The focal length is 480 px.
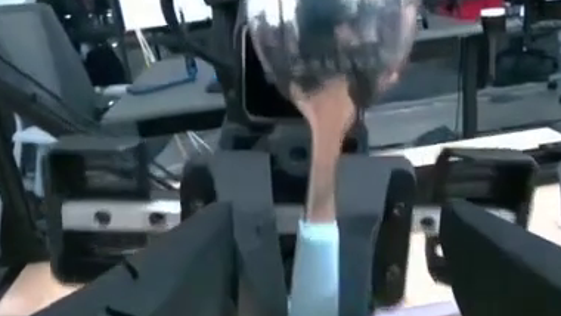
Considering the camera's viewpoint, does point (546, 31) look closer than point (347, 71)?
No

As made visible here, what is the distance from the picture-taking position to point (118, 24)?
2.951 m

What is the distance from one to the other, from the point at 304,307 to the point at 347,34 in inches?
2.25

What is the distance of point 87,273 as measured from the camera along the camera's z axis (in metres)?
0.187

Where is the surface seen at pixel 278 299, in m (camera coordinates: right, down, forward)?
(0.000, 0.034, 0.116)

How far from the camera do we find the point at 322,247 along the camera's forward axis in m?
0.101

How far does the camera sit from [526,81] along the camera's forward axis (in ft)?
11.266

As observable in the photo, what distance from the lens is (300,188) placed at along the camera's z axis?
178 mm

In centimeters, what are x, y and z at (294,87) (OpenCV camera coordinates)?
(0.3, -1.4, 9.5)

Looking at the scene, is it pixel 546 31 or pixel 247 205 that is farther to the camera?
pixel 546 31

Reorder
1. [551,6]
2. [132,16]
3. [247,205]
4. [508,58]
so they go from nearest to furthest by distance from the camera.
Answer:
[247,205] < [551,6] < [132,16] < [508,58]

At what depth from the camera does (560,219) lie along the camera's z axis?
518mm

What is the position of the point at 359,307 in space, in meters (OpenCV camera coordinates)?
(0.018, 0.034, 0.111)

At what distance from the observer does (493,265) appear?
8.2 cm

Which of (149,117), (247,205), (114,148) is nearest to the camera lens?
(247,205)

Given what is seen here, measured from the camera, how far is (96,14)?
3313 millimetres

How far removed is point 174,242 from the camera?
0.081 meters

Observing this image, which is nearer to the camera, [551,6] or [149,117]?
[149,117]

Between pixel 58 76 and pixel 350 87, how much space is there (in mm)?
2136

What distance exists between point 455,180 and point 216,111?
2.598 ft

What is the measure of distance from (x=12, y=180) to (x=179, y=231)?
550 mm

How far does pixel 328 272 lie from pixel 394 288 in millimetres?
80

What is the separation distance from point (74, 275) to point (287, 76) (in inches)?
5.39
